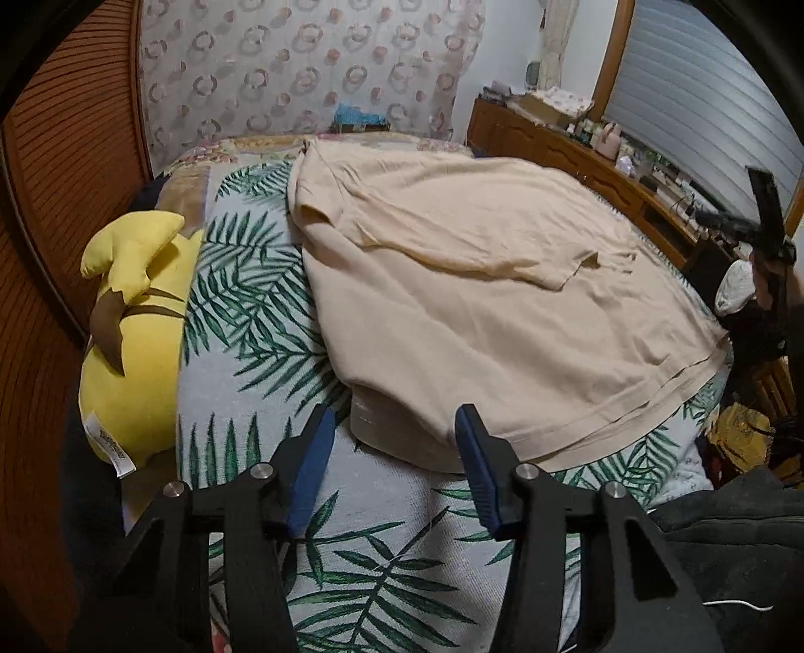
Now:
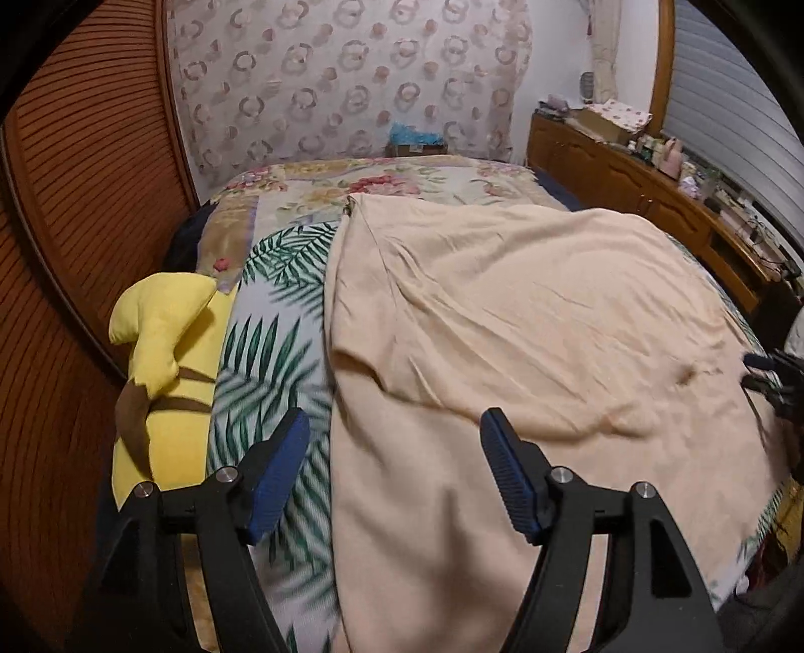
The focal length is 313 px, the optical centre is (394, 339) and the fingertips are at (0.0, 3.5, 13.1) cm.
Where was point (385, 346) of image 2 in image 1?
[336, 211]
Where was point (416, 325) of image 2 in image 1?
[357, 208]
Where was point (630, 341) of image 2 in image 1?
[535, 235]
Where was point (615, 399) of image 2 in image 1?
[518, 256]
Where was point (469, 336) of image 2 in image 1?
[399, 215]
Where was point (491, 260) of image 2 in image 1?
[416, 180]
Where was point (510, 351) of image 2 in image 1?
[430, 225]
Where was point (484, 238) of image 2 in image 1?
[410, 165]
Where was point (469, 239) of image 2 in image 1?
[398, 165]
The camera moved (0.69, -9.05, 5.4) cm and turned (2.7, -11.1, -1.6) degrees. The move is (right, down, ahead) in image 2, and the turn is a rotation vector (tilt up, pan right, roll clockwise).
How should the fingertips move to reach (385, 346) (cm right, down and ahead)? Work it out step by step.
Same point in image 1: (336, 211)
Lens distortion: too large to triangulate
Depth by eye: about 18.7 cm
Right of the camera = (x - centre x) * depth / focal length = (385 - 394) * 18.7 / 313 = -0.5 cm
Down from the camera = (y - centre y) * depth / focal length = (346 - 339) * 18.7 / 313 = 0.4 cm
From the fingertips = (right, down, depth) - fingertips = (-0.5, 0.4, 18.7) - (0.0, 3.5, 13.1) = (-0.5, -3.1, 5.6) cm
Would closing now pinch that exact spot? no
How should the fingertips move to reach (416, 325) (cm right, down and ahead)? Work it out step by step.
Same point in image 1: (357, 208)
Lens distortion: too large to triangulate
Depth by eye: about 20.0 cm
Right of the camera = (x - centre x) * depth / focal length = (416 - 394) * 20.0 / 313 = 1.4 cm
Down from the camera = (y - centre y) * depth / focal length = (325 - 339) * 20.0 / 313 = -0.9 cm
From the fingertips = (right, down, depth) - fingertips = (1.4, -0.9, 20.0) - (0.0, 3.5, 13.1) = (1.4, -4.4, 6.9) cm
Would closing now pinch that exact spot? no
